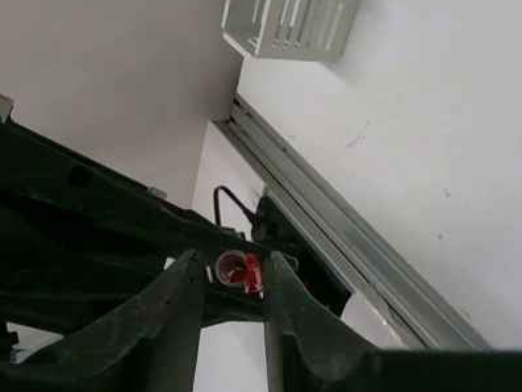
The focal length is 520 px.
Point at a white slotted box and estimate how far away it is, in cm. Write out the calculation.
Location: (288, 15)
Opposite edges: (226, 2), (347, 32)
Span in the image = √((347 − 226)² + (32 − 2)²) = 125 px
True span ≈ 13.0 cm
Distance = focal length × true span / span in the image = 520 × 13.0 / 125 = 54.1 cm
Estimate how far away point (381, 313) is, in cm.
51.7
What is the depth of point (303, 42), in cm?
51.9
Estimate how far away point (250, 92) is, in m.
0.727
